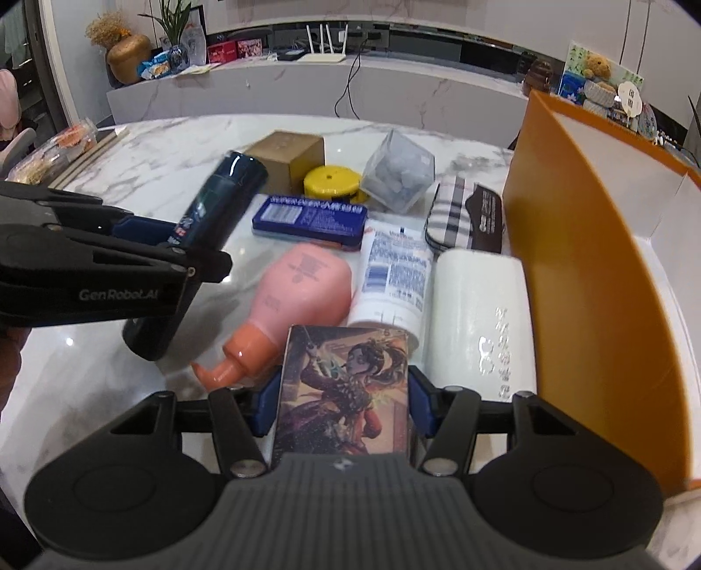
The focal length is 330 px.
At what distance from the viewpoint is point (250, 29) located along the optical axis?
1244 millimetres

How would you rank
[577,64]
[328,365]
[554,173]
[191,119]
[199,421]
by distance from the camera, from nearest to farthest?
[199,421]
[328,365]
[554,173]
[191,119]
[577,64]

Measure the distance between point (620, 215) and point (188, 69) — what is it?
6.468 ft

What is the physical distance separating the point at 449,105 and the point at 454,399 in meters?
1.273

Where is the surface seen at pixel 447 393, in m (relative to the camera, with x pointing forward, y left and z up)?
(0.095, -0.031, -0.030)

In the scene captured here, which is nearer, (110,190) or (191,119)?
(110,190)

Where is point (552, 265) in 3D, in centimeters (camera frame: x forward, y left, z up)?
(16.1, -11.8, 1.8)

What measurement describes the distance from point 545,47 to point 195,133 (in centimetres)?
137.4

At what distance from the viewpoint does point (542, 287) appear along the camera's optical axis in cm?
17.2

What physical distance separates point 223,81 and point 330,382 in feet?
5.502

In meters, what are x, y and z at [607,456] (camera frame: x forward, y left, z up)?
(0.048, -0.057, -0.034)

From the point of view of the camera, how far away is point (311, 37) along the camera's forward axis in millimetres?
1140

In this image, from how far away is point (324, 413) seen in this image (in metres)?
0.101

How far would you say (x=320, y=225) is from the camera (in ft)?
0.736

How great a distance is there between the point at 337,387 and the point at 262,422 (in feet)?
0.090

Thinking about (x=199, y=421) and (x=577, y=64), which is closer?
(x=199, y=421)

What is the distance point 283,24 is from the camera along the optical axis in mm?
1181

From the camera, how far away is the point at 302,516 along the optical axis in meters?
0.044

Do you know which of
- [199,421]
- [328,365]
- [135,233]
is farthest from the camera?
[135,233]

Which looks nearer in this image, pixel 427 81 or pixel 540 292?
pixel 540 292

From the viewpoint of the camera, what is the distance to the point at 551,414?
0.232ft

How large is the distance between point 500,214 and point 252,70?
56.82 inches

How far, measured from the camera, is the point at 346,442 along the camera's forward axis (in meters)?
0.095
